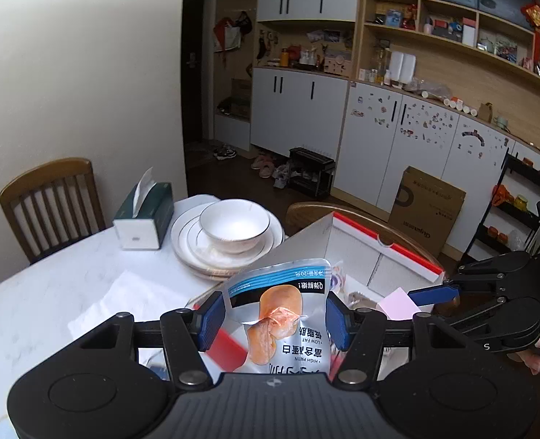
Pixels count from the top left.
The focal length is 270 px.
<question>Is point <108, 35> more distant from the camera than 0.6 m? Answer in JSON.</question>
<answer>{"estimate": true}</answer>
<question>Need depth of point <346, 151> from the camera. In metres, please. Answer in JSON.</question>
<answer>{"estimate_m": 1.99}</answer>
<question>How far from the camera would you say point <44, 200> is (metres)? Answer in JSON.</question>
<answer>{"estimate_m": 0.84}</answer>
